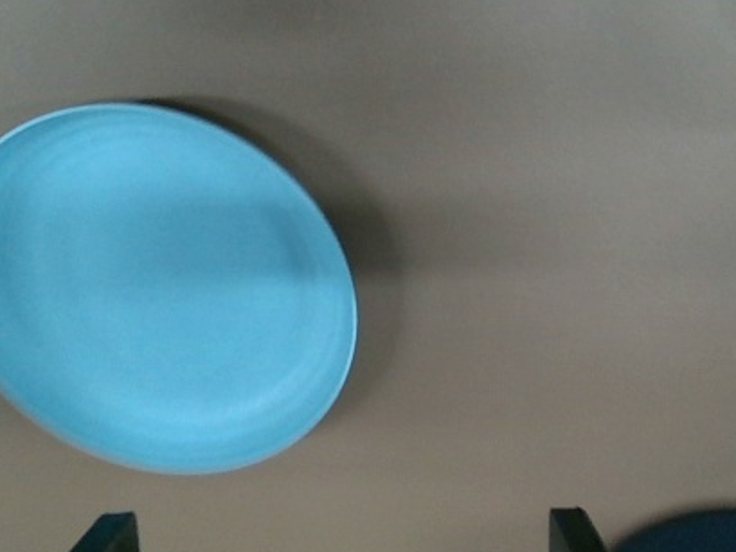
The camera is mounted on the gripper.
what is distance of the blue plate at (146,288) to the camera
361 mm
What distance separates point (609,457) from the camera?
386 mm
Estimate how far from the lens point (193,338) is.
372 mm
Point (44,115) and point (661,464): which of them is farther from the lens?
point (661,464)
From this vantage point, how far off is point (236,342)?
369 mm
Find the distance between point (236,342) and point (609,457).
215 mm
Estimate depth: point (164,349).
376 mm
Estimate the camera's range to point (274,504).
422 mm
